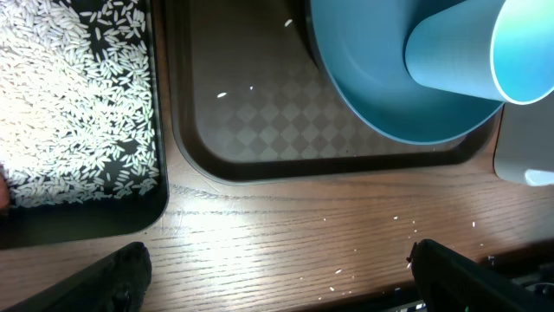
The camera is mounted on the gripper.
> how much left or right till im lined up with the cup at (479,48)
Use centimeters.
11.9 centimeters right
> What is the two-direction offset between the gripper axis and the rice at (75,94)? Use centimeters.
12.8 centimeters left; 3.0 centimeters up
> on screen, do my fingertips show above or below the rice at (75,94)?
below
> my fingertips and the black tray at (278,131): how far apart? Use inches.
around 5.5 inches
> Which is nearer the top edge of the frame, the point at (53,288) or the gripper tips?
the gripper tips
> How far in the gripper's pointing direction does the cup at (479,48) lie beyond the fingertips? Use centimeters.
around 10.5 centimeters
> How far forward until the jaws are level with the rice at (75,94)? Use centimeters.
around 10.4 centimeters
